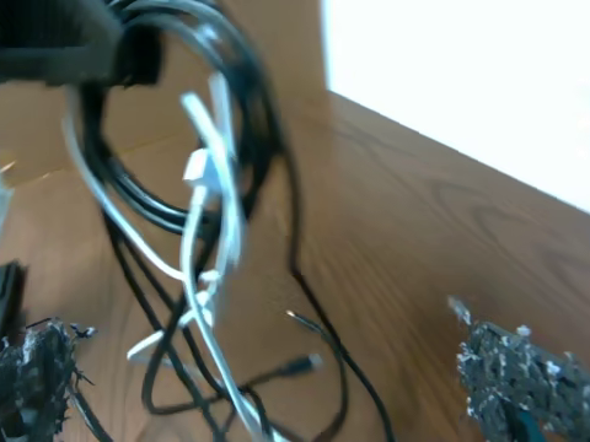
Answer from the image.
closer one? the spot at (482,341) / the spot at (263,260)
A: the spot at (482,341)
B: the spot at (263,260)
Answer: A
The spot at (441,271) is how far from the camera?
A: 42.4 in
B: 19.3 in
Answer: B
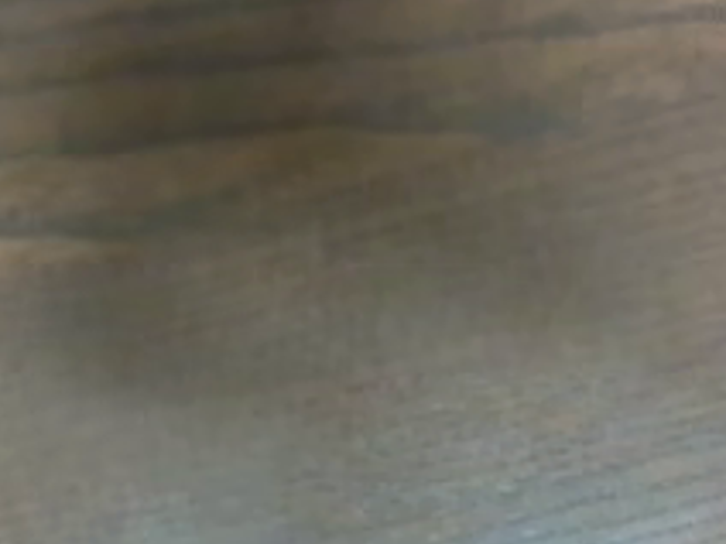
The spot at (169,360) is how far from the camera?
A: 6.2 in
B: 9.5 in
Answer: B
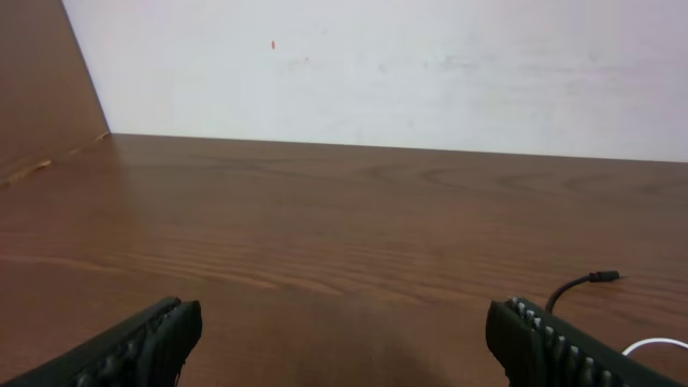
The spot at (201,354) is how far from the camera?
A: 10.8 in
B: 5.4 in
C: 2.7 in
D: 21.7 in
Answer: A
